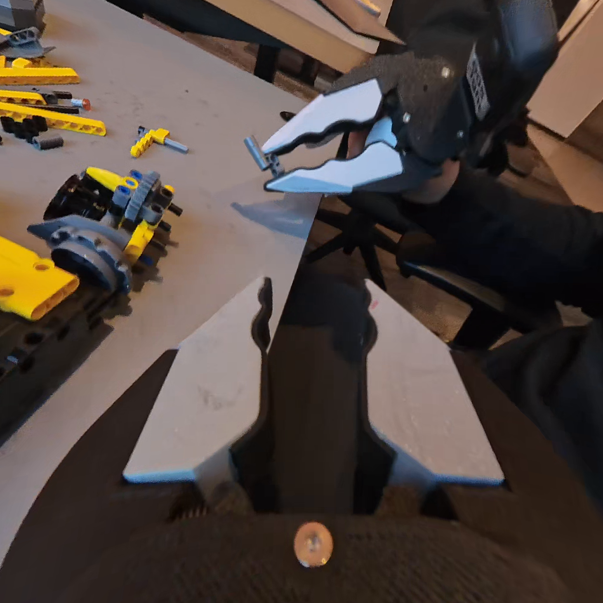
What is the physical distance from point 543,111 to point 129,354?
6155 millimetres

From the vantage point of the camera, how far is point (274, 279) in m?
0.234

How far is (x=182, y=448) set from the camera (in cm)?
6.8

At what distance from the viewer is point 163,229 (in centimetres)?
22.3

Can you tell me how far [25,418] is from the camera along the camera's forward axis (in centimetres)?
13.8

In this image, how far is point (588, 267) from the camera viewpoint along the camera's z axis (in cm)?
32.3

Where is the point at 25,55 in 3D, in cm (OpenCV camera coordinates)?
(-22.1, -19.7, 28.7)

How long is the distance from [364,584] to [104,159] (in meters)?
0.294

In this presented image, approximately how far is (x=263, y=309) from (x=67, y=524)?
0.070 metres

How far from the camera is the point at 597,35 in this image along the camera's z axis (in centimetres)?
388.5

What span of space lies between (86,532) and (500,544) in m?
0.067

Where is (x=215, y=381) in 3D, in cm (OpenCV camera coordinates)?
(-2.1, 2.0, 8.4)

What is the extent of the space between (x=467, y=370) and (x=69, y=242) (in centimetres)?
17.0

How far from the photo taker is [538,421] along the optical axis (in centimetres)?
17.7

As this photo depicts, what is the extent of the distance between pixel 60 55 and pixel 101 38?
72mm

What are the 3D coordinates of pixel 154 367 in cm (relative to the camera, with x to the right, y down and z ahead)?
(-3.8, 1.8, 8.9)

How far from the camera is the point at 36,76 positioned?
10.94 inches

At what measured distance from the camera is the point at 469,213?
335mm
